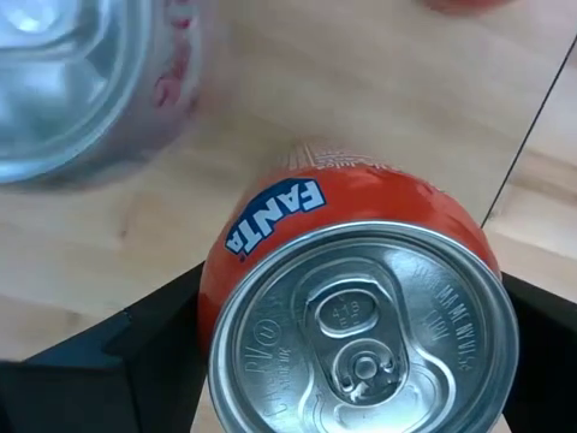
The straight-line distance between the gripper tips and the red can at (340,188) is 1.7 inches.
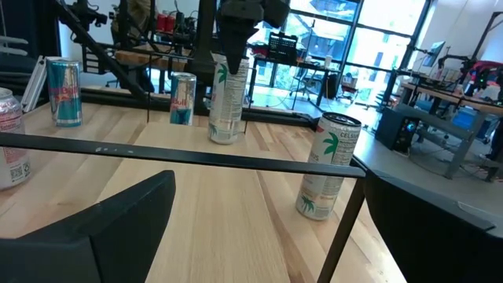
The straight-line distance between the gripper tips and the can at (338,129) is 10.2 inches.
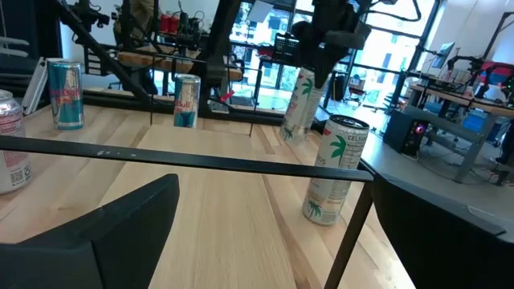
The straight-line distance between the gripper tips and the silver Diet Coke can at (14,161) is 15.4 inches.
